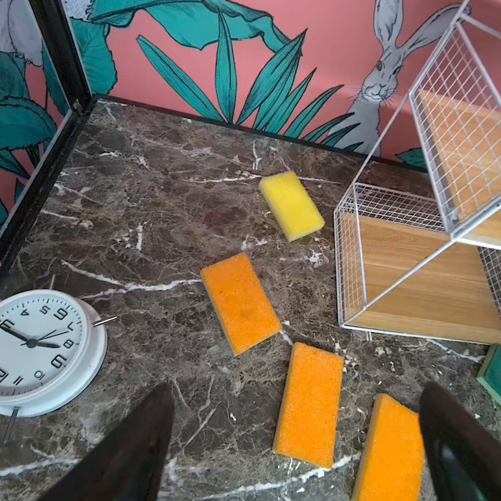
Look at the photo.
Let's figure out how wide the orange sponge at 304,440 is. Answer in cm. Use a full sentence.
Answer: The orange sponge at 304,440 is roughly 7.1 centimeters across.
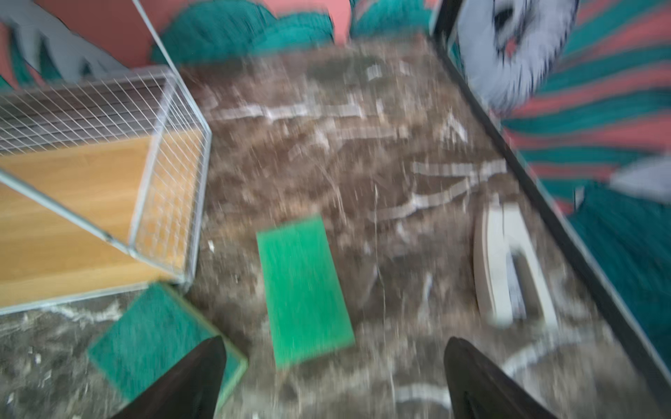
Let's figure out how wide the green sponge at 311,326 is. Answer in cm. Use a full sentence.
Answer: The green sponge at 311,326 is roughly 6.9 centimeters across.
